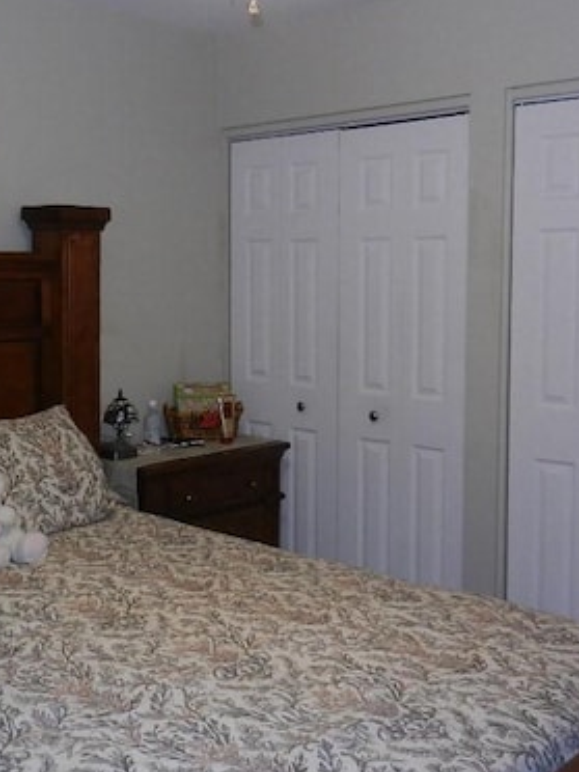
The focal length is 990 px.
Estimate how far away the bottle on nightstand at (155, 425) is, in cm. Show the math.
Opposite edges: (154, 399), (154, 445)
Physical size ≈ 17.5 cm
Size in pixels = 445 - 399 = 46 px
Distance = focal length * physical size / size in pixels = 990 * 17.5 / 46 = 376.6 cm
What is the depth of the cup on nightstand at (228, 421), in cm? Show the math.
Opposite edges: (230, 394), (230, 443)
Physical size ≈ 18.7 cm
Size in pixels = 443 - 394 = 49 px
Distance = focal length * physical size / size in pixels = 990 * 18.7 / 49 = 377.8 cm
